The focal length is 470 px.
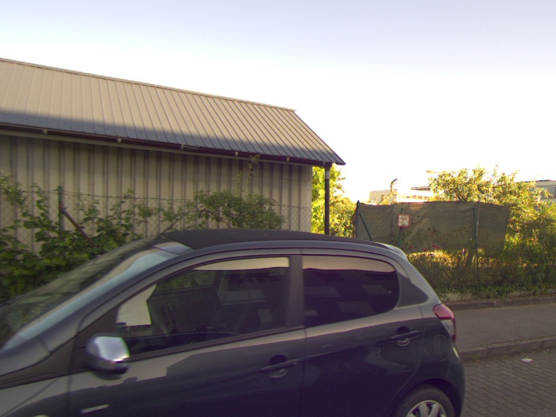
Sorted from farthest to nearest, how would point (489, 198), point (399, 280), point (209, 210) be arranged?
1. point (489, 198)
2. point (209, 210)
3. point (399, 280)

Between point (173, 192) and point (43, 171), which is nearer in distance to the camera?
point (43, 171)

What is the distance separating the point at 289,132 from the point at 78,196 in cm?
330

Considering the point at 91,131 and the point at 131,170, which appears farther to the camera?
the point at 131,170

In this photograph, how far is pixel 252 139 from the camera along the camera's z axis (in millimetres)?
7241

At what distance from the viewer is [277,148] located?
7105mm

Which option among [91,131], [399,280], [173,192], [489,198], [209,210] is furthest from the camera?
[489,198]

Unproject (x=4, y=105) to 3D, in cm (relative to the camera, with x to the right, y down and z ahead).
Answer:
(-316, -114, 612)

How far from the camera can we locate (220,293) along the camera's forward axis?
3614 mm

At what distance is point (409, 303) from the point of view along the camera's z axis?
289cm

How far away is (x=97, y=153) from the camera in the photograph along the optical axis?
6.57m

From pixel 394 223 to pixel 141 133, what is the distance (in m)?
3.84

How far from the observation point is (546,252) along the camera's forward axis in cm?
886

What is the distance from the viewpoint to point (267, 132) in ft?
25.0

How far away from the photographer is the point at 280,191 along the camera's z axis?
24.7 feet

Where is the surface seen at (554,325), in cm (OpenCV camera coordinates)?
(396, 160, 619)

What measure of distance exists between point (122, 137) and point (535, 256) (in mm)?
7688

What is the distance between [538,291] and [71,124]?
27.4ft

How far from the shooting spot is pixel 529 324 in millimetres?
6254

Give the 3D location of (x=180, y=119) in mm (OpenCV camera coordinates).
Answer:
(-1381, -1233, 7234)

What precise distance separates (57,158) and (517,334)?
6246mm

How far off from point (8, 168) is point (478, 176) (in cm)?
963

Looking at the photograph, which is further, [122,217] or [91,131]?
[122,217]
